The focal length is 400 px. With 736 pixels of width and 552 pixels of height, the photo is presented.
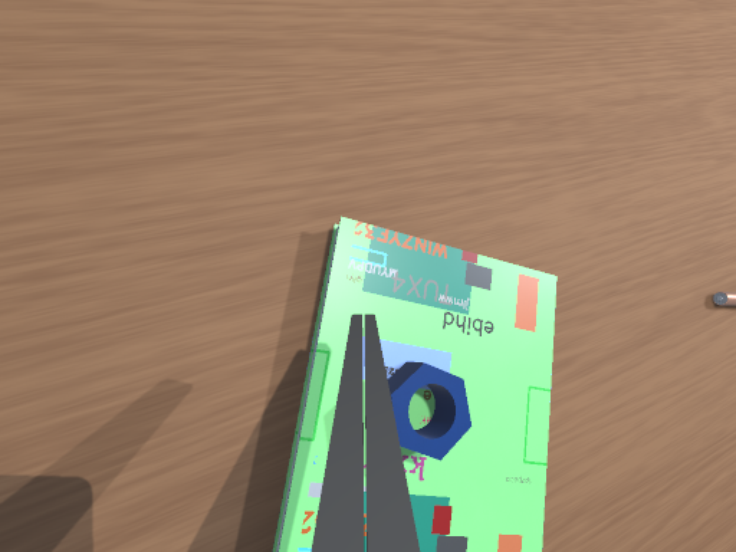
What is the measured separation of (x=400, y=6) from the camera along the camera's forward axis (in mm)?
261

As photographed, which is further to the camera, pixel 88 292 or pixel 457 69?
pixel 457 69

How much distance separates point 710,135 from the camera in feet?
1.148

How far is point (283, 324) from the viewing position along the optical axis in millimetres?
204

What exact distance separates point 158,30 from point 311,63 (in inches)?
3.14

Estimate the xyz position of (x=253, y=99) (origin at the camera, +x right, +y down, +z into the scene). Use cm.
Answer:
(-6.2, -9.6, 21.8)

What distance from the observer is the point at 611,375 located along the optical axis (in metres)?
0.269

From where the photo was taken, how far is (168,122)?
20.1 cm

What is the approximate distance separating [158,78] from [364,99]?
111mm

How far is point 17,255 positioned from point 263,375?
0.118 metres

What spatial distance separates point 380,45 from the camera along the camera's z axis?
25.1cm

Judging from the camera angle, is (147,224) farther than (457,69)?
No

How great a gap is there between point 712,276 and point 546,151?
17.7 centimetres

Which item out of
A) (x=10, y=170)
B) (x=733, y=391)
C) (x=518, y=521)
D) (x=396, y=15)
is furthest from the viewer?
(x=733, y=391)

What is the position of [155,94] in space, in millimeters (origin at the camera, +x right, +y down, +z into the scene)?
(-107, -92, 201)

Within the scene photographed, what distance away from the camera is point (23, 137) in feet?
0.589

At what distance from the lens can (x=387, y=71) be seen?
25.0 cm

